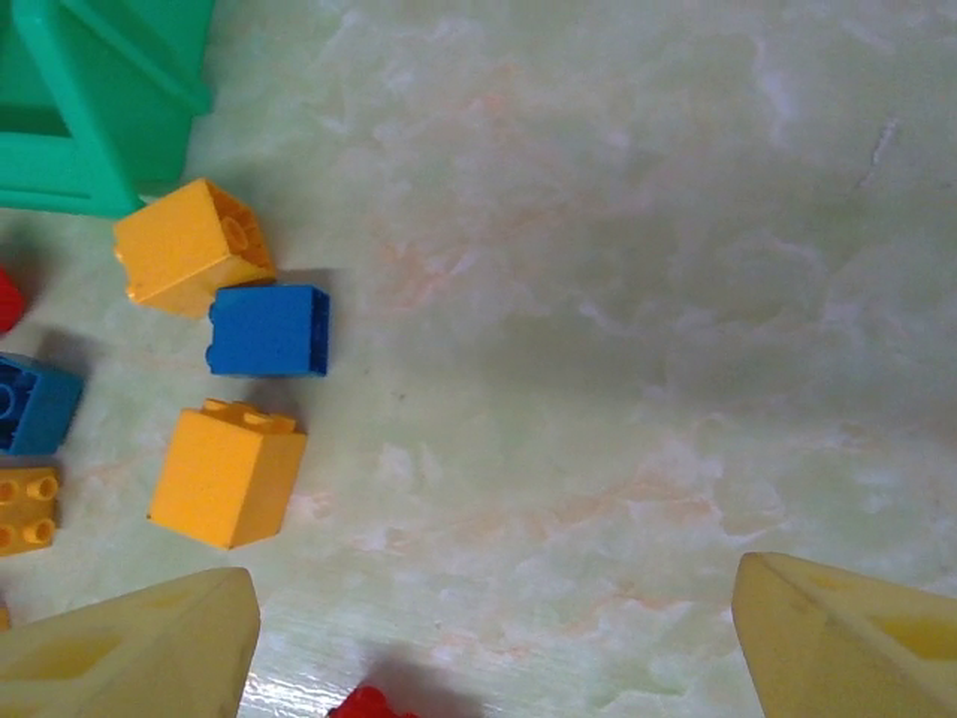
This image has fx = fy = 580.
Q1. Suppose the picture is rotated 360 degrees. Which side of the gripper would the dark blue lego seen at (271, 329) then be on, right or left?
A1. left

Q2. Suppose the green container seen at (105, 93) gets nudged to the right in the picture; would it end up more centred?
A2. yes

